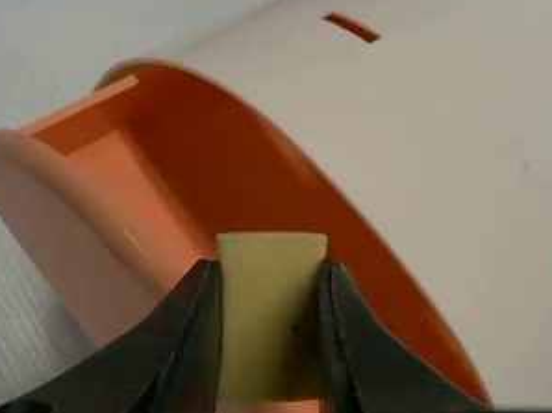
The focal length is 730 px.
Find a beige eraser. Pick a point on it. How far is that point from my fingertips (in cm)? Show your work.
Where the fingertips would meet: at (271, 280), depth ≈ 14.9 cm
Beige eraser: at (267, 267), depth ≈ 14.1 cm
Forward = object depth − fingertip depth = 14.1 − 14.9 = -0.8 cm
Right of the fingertips ≈ 0.0 cm
Down from the fingertips ≈ -0.3 cm
Straight-line distance = √(forward² + right² + down²) = √((-0.8)² + 0.0² + (-0.3)²) = 0.9 cm
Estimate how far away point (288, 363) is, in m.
0.14
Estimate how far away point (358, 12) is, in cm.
25.3
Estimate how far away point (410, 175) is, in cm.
21.4
